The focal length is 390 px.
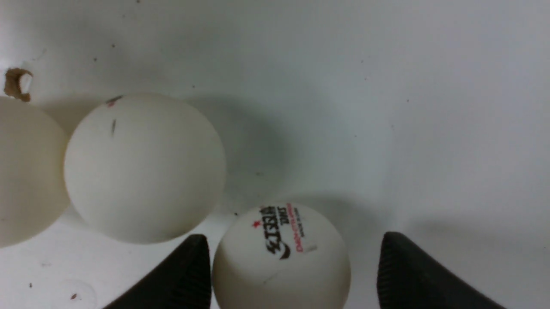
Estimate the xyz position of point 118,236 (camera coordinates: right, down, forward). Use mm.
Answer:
(-40, 18, 95)

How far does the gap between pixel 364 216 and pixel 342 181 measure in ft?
0.05

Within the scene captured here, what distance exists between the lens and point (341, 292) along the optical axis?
0.335 feet

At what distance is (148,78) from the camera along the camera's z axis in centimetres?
12.0

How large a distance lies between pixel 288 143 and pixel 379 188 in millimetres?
35

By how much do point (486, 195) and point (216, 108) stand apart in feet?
0.32

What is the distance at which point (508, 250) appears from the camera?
0.14 meters

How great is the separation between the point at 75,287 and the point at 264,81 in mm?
96

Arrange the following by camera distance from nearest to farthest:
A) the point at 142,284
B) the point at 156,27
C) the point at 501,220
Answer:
the point at 142,284 → the point at 156,27 → the point at 501,220

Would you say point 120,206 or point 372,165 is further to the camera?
point 372,165

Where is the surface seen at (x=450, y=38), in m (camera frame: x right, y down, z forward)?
(0.052, -0.039, 0.123)

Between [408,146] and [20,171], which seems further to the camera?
[408,146]

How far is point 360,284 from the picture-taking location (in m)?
0.14

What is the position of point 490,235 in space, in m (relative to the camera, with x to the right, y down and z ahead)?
(0.075, 0.027, 0.142)

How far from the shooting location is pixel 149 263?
5.31 inches

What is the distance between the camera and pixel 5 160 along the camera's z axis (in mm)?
90

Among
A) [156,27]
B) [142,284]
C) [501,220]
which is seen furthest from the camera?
[501,220]

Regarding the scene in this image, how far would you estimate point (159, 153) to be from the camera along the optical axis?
0.09 meters

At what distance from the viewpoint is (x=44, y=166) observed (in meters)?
0.10

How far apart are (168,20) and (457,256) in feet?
0.42

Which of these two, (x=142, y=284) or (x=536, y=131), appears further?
(x=536, y=131)

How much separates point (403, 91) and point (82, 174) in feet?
0.31

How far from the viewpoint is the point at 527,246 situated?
0.472 feet
